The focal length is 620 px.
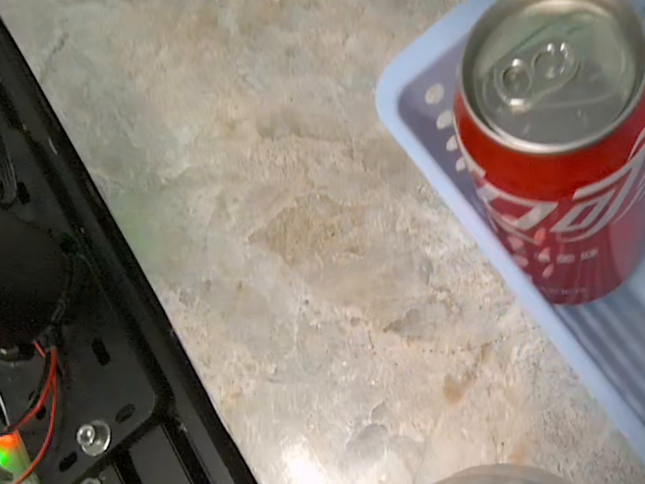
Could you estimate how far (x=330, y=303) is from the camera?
1.031 feet

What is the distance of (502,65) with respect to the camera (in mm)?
192

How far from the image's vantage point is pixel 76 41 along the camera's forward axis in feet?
1.54

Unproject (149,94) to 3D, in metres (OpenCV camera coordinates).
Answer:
(-0.097, -0.079, 0.425)

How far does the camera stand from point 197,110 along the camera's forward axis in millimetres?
406

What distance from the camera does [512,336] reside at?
267 millimetres

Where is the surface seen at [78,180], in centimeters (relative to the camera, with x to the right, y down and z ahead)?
(-13.6, -3.0, 41.6)

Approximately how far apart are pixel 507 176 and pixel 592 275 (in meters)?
0.07

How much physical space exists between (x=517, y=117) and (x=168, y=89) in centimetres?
28.2

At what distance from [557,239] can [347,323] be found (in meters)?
0.13

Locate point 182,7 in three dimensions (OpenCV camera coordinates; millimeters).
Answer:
(-80, -133, 447)

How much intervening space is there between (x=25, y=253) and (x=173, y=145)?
4.13 inches

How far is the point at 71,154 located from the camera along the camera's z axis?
432 mm

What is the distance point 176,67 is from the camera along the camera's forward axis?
42.7 cm

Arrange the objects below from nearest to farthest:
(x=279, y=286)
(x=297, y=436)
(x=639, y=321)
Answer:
(x=639, y=321) → (x=297, y=436) → (x=279, y=286)

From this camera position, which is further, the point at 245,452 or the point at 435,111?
the point at 245,452

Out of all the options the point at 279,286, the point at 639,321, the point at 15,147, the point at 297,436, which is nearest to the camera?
the point at 639,321

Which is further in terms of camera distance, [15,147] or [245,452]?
[15,147]

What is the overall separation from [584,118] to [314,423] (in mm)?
179

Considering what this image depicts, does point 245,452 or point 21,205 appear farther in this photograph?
point 21,205

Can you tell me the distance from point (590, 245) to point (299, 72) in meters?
0.23

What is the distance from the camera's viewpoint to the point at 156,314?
1.164ft

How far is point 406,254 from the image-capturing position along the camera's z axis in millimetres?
309
